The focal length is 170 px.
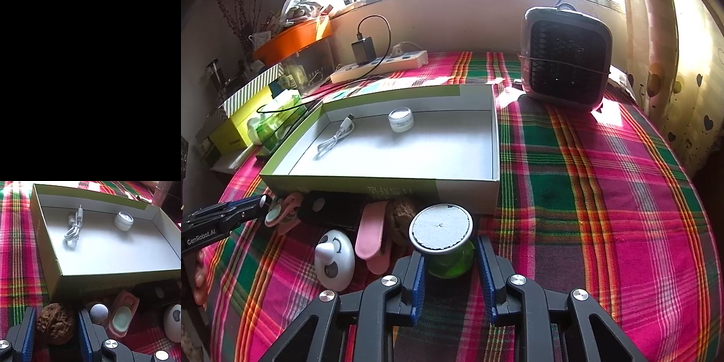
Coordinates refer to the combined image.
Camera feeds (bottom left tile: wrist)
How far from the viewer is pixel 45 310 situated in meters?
0.11

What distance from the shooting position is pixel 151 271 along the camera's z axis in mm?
152

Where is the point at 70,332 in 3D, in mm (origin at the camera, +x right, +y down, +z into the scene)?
(-12, 40, 107)

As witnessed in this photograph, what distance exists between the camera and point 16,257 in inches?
5.89

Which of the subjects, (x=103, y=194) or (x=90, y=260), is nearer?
(x=90, y=260)

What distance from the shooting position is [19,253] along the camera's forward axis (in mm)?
153

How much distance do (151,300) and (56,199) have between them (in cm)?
17.2

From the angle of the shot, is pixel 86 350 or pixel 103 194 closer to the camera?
pixel 86 350

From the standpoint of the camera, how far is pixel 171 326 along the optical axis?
0.515 feet

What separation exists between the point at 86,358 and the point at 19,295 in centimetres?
8.0

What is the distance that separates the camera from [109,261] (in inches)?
7.59

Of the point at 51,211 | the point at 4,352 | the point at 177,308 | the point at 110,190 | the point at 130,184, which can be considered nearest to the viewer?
the point at 4,352

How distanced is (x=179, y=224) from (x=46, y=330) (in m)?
0.44

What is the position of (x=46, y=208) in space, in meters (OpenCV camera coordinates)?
(-0.057, -0.086, 0.213)

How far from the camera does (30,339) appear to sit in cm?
8.5

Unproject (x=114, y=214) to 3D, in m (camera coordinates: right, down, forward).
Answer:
(0.042, -0.092, 0.269)

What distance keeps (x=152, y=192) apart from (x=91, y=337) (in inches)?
21.64

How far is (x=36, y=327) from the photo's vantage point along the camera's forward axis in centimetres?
10.6

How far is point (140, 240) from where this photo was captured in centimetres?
25.1

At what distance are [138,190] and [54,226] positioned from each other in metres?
0.38

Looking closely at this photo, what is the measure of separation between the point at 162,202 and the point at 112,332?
0.33 m

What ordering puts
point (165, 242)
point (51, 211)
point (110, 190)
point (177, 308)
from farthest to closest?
point (110, 190) → point (165, 242) → point (51, 211) → point (177, 308)

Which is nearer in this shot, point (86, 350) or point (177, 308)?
point (86, 350)
